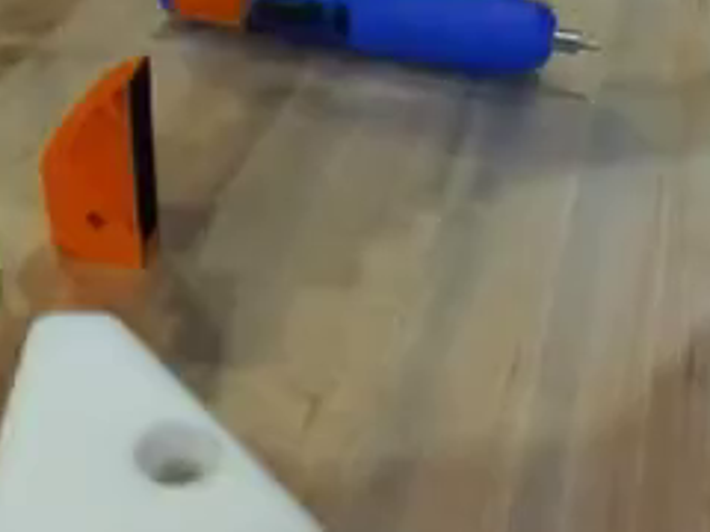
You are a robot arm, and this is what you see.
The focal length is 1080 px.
distance from camera to the surface at [146, 427]	136 mm
viewer distance to the surface at [131, 483]	128 mm
the surface at [285, 326] observed depth	406 mm
3D distance between the surface at [131, 483] and the surface at [634, 264]	353 mm
closest to lens, the surface at [238, 362] or the surface at [634, 264]	the surface at [238, 362]
